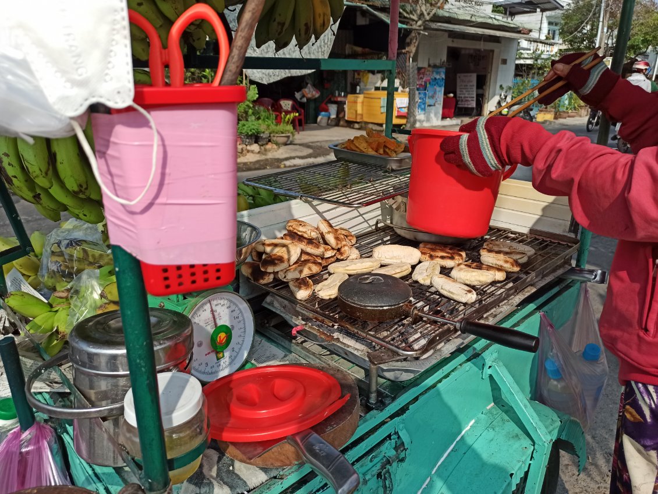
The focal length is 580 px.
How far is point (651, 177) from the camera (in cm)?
77.8
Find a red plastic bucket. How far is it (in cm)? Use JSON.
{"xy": [447, 190], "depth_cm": 112.1}
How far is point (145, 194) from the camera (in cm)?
53.9
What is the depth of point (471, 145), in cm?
98.3
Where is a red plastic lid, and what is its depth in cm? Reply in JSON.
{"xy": [270, 402], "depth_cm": 83.6}
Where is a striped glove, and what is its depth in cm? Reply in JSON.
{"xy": [495, 144], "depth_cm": 95.9}
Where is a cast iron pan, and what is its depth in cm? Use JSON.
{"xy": [398, 306], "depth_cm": 104.4}
